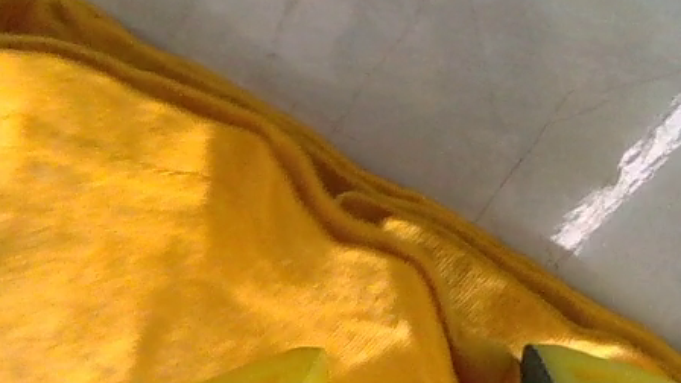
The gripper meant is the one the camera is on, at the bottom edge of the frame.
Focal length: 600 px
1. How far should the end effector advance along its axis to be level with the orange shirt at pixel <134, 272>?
Depth-wise, along the approach, the orange shirt at pixel <134, 272> lies in front of the fingers by 2.6 cm.
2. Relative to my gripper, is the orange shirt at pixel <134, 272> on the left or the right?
Compared with the jaws, the orange shirt at pixel <134, 272> is off to the left.
